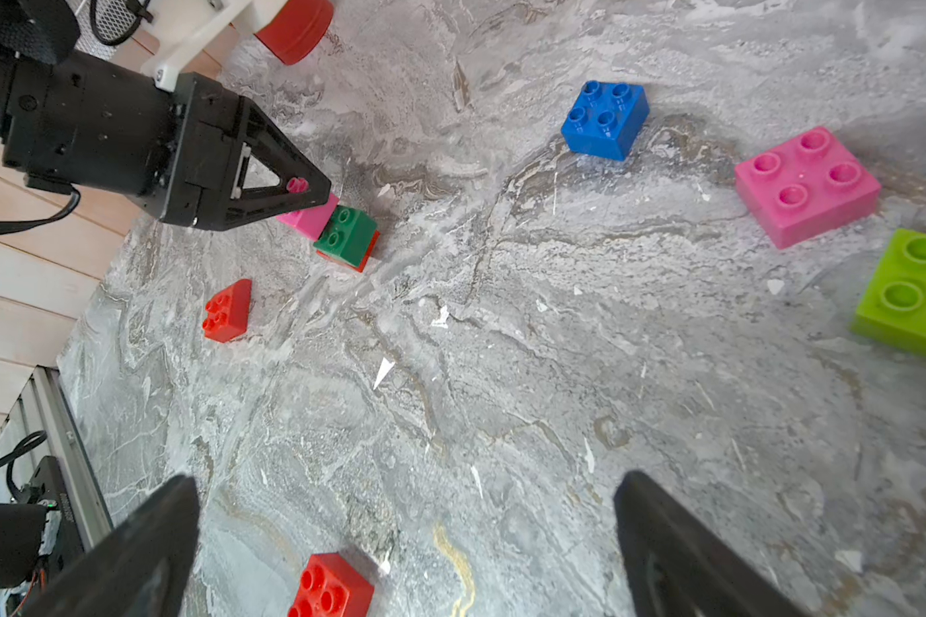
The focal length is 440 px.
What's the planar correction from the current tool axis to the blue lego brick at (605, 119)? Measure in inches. right 3.9 inches; up 1.6 inches
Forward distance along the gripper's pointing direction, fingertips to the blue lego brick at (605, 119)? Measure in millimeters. 175 millimeters
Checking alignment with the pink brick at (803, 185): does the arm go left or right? right
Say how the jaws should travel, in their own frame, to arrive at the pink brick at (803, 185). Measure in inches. right 5.9 inches; up 1.2 inches; forward 4.0 inches
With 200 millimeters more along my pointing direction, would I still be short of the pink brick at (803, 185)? no
